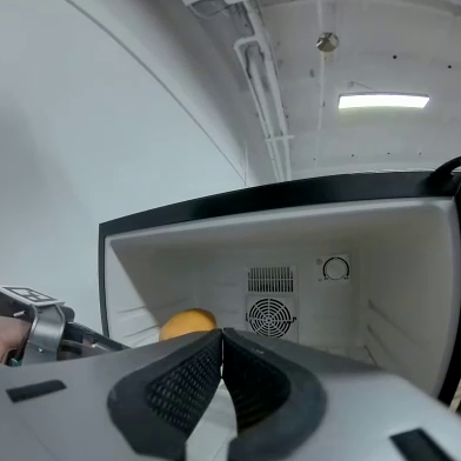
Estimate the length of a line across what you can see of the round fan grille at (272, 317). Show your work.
True span: about 8.0 cm
Opposite edges: (248, 317), (292, 317)
Apparent span = 292 - 248 = 44 px
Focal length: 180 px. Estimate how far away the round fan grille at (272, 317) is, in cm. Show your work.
Depth = focal length * true span / apparent span = 180 * 8.0 / 44 = 32.7 cm
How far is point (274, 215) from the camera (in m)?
0.125
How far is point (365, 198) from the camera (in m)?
0.098
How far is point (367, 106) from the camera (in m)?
1.391
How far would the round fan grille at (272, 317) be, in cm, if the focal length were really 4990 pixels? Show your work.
Depth = focal length * true span / apparent span = 4990 * 8.0 / 44 = 907.3 cm
